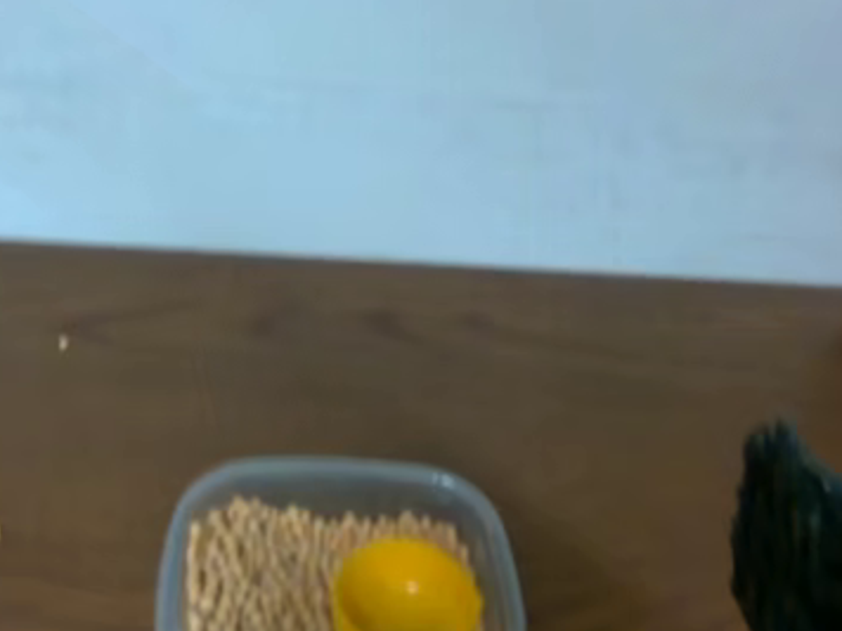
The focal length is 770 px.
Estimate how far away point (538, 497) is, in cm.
47.7
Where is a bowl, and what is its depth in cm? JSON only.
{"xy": [329, 483], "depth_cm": 39.0}
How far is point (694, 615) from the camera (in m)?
0.420
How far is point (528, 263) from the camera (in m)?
0.672
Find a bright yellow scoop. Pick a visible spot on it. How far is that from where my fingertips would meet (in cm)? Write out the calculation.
Where the fingertips would meet: pixel (333, 533), depth: about 9.5 cm
Bright yellow scoop: pixel (407, 601), depth: about 35.1 cm
Ahead = object depth - fingertip depth = 35.1 - 9.5 = 25.6 cm
Right of the fingertips: about 3.4 cm
Down from the fingertips: about 12.6 cm
Total distance = sqrt(ahead^2 + right^2 + down^2) = sqrt(25.6^2 + 3.4^2 + 12.6^2) = 28.7 cm
